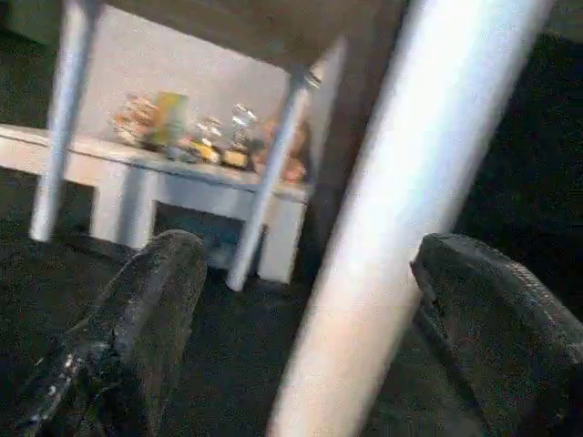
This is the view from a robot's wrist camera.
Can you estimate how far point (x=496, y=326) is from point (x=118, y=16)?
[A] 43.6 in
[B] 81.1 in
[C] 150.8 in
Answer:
[A] 43.6 in
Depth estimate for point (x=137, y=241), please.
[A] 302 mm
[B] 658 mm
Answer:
[B] 658 mm
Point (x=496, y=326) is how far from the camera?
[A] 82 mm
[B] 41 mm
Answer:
[A] 82 mm
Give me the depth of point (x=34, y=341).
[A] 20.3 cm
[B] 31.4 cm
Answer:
[B] 31.4 cm
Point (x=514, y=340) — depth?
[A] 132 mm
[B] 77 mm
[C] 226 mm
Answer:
[B] 77 mm
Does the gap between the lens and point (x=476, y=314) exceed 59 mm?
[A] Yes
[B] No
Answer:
[A] Yes
